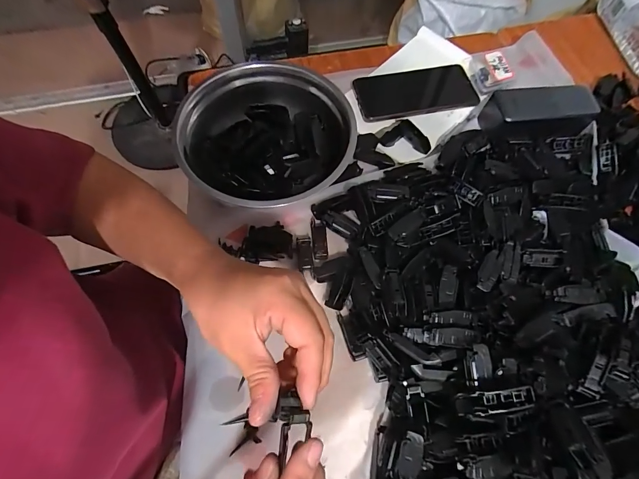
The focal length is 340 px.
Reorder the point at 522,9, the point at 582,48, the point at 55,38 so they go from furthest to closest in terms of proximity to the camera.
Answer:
1. the point at 55,38
2. the point at 522,9
3. the point at 582,48

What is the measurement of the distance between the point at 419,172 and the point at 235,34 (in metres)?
1.219

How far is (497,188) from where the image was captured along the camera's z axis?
376 millimetres

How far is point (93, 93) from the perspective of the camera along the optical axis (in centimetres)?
118.0

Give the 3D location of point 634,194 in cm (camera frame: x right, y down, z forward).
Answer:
(36.6, -5.2, 39.0)

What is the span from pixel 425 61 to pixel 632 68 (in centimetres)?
31.3

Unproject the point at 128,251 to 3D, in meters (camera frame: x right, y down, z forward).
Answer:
(-0.159, 0.010, 0.281)

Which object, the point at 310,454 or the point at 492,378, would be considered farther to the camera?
the point at 492,378

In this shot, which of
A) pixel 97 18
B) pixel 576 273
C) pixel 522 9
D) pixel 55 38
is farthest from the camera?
pixel 55 38

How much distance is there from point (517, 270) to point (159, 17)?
5.868 feet

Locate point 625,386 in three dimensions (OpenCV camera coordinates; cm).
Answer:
(26.4, 12.7, 28.9)

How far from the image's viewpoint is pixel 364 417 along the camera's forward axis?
1.053 ft

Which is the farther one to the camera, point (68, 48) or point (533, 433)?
point (68, 48)

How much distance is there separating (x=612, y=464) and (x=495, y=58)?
467 millimetres

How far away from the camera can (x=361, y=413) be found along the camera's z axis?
32.1 cm

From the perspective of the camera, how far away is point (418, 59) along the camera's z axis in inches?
19.23

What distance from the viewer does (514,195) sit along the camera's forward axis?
14.65 inches

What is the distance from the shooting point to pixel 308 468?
7.11 inches

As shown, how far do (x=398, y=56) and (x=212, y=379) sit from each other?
0.494 meters

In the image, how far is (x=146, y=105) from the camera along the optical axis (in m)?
1.095

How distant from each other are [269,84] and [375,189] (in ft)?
0.651

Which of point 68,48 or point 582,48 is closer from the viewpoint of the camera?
point 582,48

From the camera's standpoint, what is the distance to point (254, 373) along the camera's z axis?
200 millimetres
